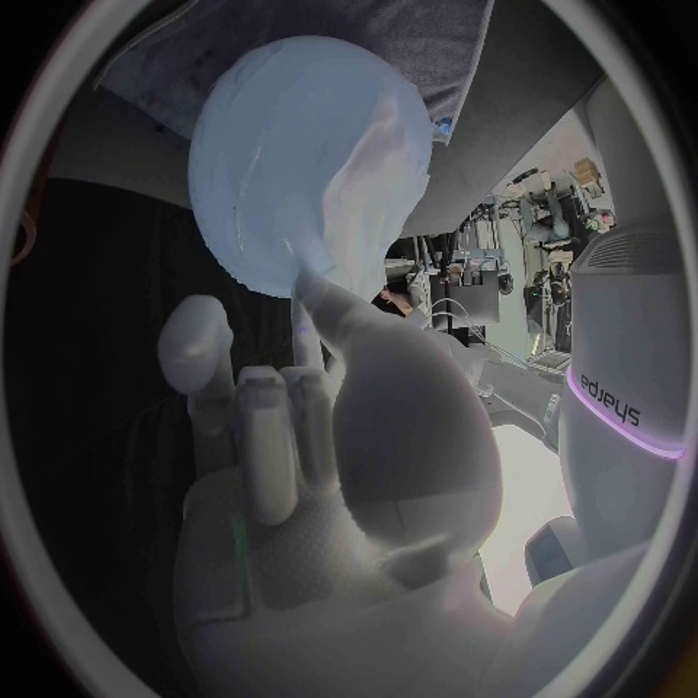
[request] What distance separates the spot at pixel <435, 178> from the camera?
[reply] Roughly 28.4 cm.
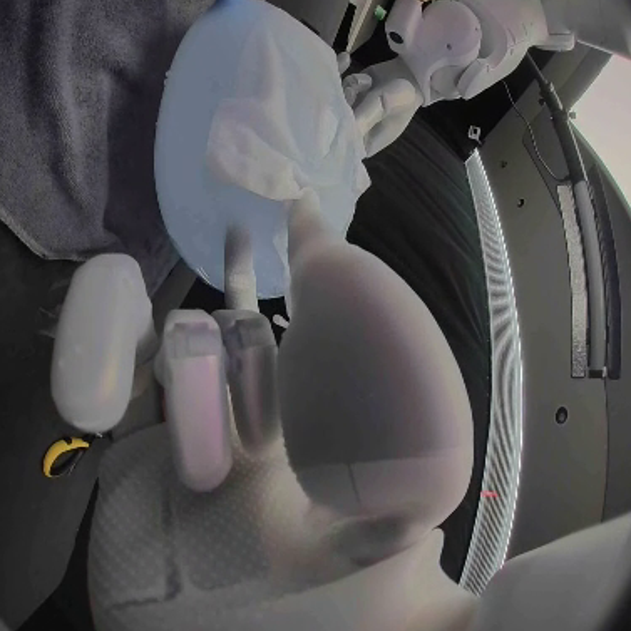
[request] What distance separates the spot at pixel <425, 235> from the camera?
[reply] Roughly 123.8 cm.
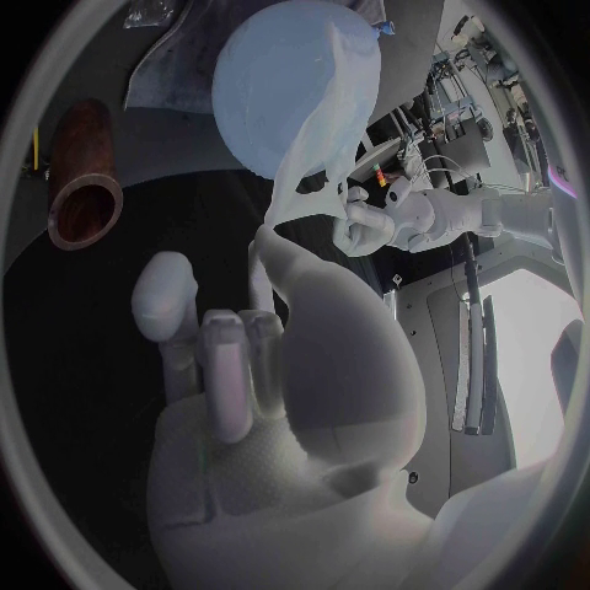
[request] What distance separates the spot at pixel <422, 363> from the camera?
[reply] Roughly 124.2 cm.
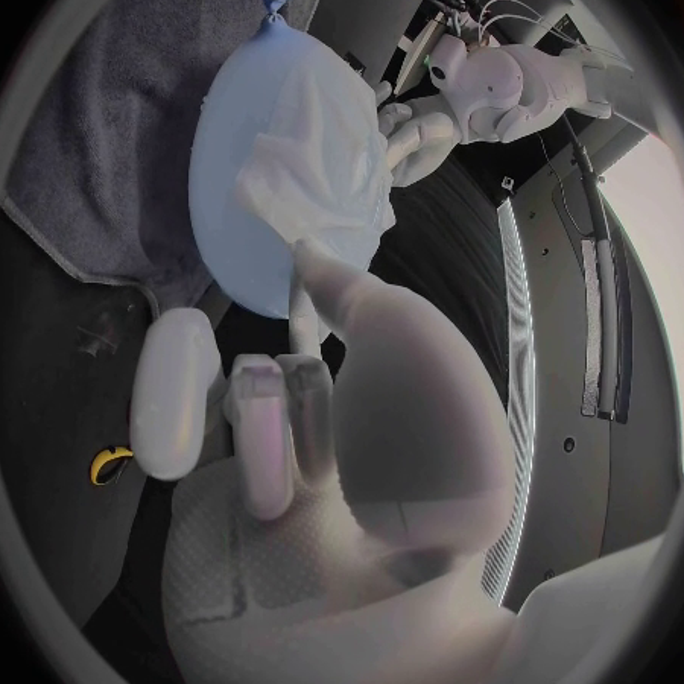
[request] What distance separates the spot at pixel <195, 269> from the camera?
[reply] Roughly 20.9 cm.
